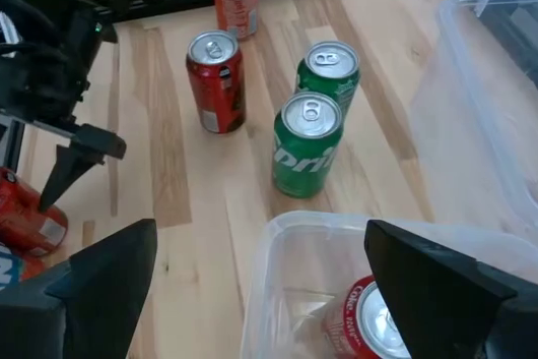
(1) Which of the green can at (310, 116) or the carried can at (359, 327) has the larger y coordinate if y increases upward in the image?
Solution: The green can
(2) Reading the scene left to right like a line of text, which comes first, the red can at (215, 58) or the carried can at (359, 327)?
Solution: The red can
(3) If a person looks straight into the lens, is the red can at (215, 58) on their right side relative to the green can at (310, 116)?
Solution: Yes
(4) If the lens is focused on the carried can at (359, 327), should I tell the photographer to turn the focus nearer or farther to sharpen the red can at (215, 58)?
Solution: Farther
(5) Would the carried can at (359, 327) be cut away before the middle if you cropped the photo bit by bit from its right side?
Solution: Yes
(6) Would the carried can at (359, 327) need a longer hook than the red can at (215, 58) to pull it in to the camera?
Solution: No
